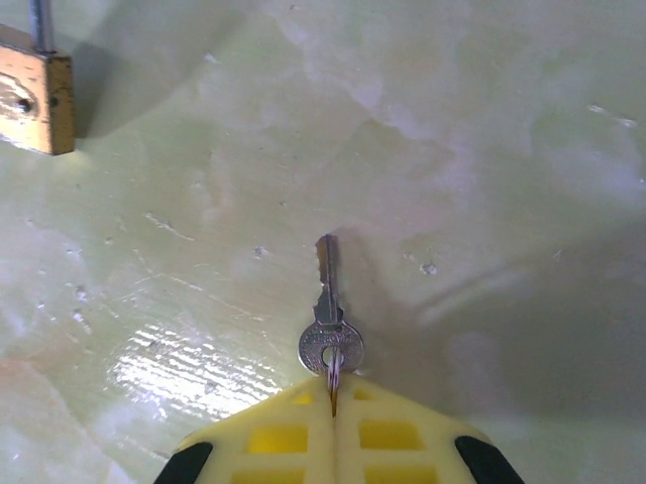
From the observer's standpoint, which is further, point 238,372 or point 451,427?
point 238,372

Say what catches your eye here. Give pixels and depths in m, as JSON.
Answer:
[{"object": "key", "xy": [328, 303], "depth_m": 0.098}]

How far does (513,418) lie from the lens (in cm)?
9.0

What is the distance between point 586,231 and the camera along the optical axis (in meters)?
0.090

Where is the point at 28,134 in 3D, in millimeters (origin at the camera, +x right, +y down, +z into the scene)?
(-78, -28, 102)

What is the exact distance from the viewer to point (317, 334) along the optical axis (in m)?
0.098

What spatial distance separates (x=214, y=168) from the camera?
106 mm

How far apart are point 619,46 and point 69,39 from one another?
0.485 ft

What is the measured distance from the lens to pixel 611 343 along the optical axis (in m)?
0.088

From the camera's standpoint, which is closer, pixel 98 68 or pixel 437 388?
pixel 437 388

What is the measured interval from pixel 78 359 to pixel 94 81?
0.080 metres

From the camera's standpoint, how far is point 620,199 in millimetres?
89

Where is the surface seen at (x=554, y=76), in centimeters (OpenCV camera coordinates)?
(5.5, -4.0, 9.3)

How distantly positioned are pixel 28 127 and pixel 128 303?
0.172ft

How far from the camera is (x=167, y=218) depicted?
0.107 metres

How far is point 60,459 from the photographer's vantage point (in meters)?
0.108

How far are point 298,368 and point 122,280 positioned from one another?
0.054 metres

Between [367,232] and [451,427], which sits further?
[367,232]
